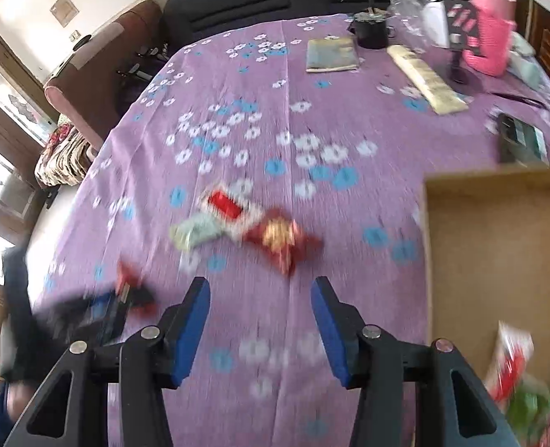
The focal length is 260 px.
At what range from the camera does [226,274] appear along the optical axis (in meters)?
0.233

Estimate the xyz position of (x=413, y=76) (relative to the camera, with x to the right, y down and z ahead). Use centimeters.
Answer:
(18.8, -19.2, 26.1)

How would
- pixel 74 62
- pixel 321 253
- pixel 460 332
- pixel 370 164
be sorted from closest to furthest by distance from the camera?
pixel 460 332 → pixel 321 253 → pixel 370 164 → pixel 74 62

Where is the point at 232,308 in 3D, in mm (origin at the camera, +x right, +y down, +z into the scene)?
(-37, 76, 217)

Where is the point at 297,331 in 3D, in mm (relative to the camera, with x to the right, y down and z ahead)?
(19, 88, 193)

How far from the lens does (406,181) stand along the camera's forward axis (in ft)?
0.725

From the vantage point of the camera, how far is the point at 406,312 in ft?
0.571

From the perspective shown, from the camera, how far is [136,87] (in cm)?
110.7

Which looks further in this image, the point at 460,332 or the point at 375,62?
the point at 375,62

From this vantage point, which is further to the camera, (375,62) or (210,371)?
(375,62)

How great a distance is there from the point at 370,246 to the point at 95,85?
147.2cm

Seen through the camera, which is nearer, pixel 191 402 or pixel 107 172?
pixel 191 402

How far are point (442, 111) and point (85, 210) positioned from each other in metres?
0.549

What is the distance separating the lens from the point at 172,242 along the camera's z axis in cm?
26.8

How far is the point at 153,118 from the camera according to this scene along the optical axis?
400mm

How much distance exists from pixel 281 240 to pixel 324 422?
0.510ft

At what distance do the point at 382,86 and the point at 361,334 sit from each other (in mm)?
323

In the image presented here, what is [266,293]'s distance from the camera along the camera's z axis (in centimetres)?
21.5

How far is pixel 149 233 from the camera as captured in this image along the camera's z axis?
0.283 meters

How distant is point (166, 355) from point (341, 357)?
0.180 ft

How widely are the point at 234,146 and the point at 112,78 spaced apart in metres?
1.304

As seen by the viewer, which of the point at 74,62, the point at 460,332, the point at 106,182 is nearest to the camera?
the point at 460,332

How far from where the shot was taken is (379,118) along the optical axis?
261 mm
